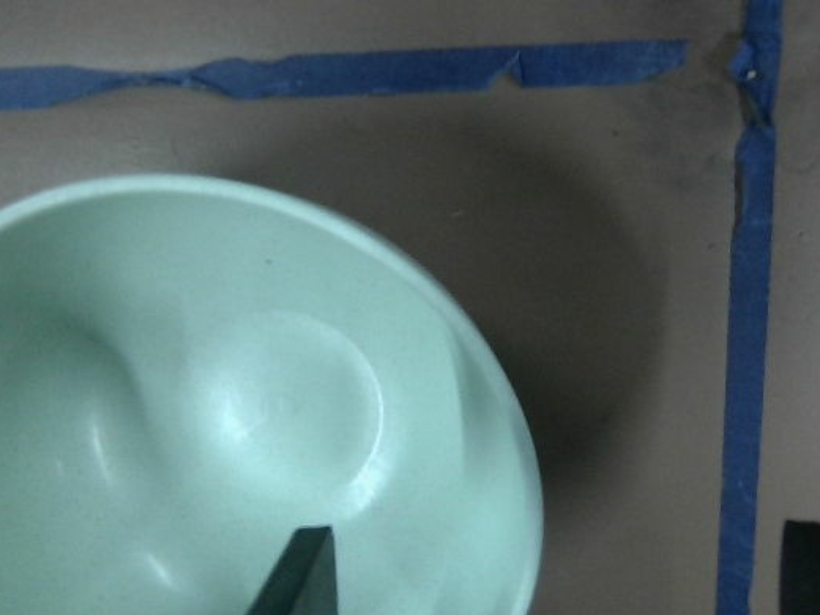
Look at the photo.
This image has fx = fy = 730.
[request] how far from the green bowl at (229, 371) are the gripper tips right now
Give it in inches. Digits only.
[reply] 3.7
